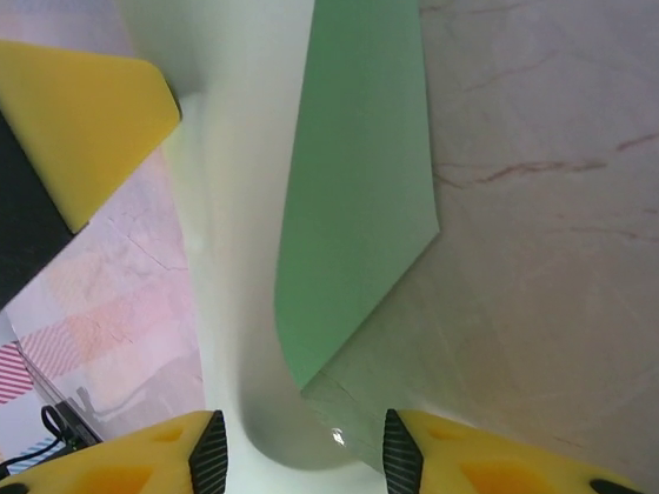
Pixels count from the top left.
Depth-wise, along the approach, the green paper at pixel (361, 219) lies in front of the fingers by 1.9 centimeters.
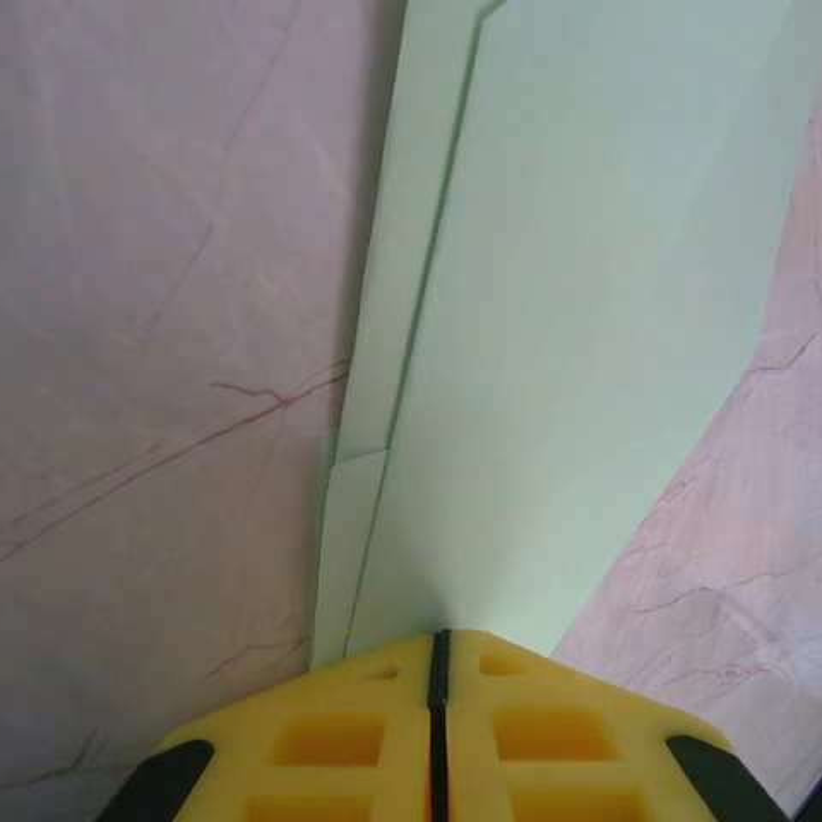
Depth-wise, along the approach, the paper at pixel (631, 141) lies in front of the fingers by 2.6 centimeters.
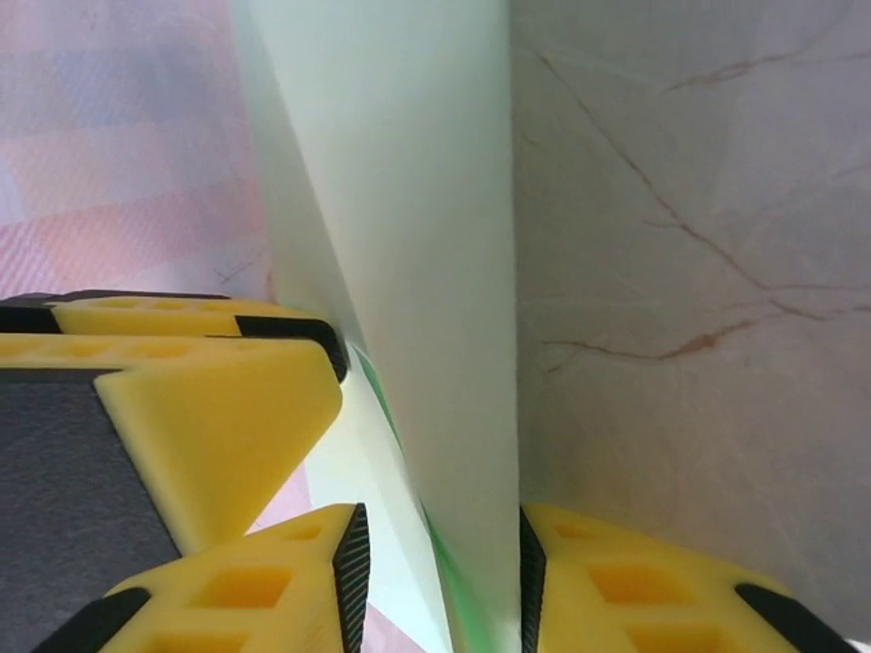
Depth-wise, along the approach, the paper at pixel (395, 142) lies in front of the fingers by 2.6 centimeters.
